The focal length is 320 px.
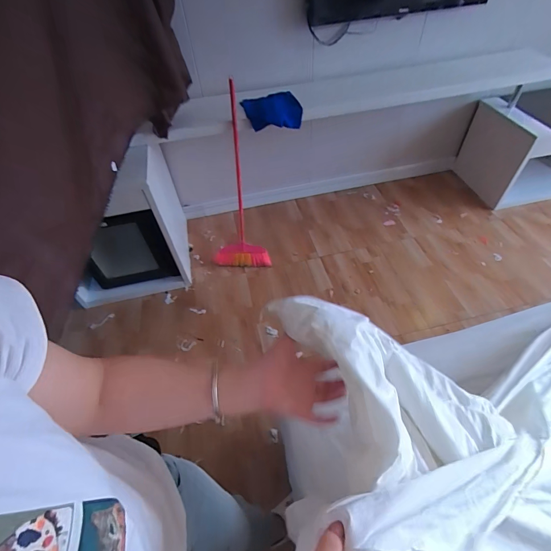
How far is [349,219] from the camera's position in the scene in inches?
76.88

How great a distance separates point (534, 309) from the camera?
1.00 meters

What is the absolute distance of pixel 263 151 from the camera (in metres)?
1.65

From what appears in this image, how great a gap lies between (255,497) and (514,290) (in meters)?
1.52

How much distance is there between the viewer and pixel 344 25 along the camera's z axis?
1370 millimetres

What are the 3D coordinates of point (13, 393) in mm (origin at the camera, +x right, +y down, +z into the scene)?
(-187, 85, 228)

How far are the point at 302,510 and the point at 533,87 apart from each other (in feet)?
7.65

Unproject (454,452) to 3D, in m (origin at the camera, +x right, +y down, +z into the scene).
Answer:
(0.260, 0.257, 0.463)

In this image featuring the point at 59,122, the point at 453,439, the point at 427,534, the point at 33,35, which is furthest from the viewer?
the point at 33,35

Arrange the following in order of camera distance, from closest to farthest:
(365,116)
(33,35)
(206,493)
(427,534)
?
1. (427,534)
2. (206,493)
3. (33,35)
4. (365,116)

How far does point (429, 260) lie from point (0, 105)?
5.983 feet

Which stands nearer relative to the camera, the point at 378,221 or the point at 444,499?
the point at 444,499

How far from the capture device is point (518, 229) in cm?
188.1

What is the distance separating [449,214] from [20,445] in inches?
85.71

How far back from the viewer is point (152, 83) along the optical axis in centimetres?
110.6

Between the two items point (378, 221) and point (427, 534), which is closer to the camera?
point (427, 534)

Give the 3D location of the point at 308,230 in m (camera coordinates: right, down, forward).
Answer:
(0.197, -0.272, 1.914)

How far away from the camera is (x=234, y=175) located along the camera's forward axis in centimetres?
170.9

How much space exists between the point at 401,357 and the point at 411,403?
72mm

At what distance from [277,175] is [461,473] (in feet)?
5.69

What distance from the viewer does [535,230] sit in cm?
187.1

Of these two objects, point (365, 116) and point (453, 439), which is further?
point (365, 116)

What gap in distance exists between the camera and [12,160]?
74.2 cm
